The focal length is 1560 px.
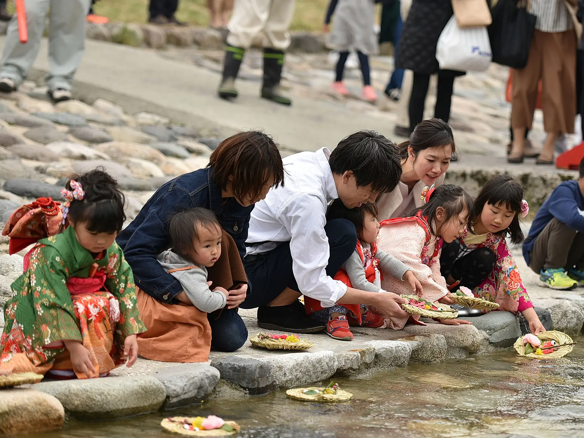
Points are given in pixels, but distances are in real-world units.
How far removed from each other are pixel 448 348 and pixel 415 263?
387 millimetres

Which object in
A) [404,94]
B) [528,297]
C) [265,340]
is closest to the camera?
[265,340]

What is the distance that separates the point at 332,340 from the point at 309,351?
1.57ft

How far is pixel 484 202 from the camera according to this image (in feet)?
23.0

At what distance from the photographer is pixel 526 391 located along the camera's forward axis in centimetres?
559

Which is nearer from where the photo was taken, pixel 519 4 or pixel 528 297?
pixel 528 297

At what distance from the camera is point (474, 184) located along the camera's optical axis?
442 inches

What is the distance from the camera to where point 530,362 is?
258 inches

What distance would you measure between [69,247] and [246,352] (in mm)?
1286

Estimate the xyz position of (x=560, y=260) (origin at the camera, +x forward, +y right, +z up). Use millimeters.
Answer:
(8566, 1479, -227)

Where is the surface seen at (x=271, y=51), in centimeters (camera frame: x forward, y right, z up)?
(1356, -18, 146)

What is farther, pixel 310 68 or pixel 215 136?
pixel 310 68

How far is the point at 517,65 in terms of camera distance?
11206 mm

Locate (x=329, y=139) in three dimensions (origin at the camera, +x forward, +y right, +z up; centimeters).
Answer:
(1301, 31, 67)

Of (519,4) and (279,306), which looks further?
(519,4)

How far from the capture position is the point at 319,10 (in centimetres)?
2798

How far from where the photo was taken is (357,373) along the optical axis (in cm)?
569

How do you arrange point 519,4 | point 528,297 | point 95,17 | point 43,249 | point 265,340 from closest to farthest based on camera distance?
1. point 43,249
2. point 265,340
3. point 528,297
4. point 519,4
5. point 95,17

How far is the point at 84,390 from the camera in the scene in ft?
14.1

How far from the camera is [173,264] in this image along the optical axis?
5.24 metres

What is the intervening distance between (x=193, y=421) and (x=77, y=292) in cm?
54

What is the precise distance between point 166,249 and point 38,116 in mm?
5966

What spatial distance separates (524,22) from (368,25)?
5.92 m
